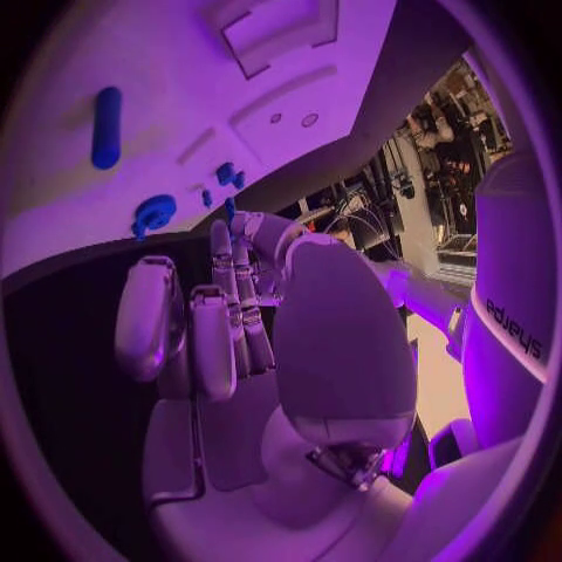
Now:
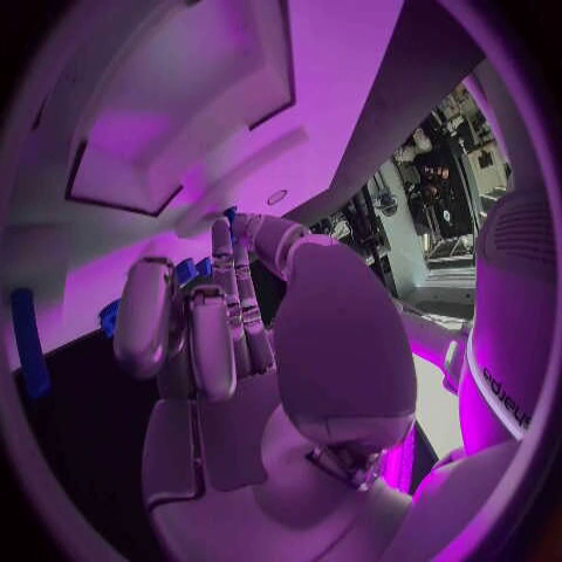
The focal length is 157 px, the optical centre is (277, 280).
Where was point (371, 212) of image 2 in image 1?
[387, 181]
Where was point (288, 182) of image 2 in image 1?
[320, 109]
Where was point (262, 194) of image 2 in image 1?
[299, 115]
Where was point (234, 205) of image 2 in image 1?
[278, 115]
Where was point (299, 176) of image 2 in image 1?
[327, 109]
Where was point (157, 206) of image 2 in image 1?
[248, 73]
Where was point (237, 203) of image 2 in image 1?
[281, 114]
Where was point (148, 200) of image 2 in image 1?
[247, 65]
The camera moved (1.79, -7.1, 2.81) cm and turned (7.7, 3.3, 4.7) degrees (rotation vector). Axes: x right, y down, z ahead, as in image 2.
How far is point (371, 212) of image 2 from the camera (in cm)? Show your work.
In image 1: (387, 181)
Lens distortion: too large to triangulate
Depth by eye ≈ 54.3 cm
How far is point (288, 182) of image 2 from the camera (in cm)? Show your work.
In image 1: (320, 109)
Lens distortion: too large to triangulate
Depth by eye ≈ 14.4 cm
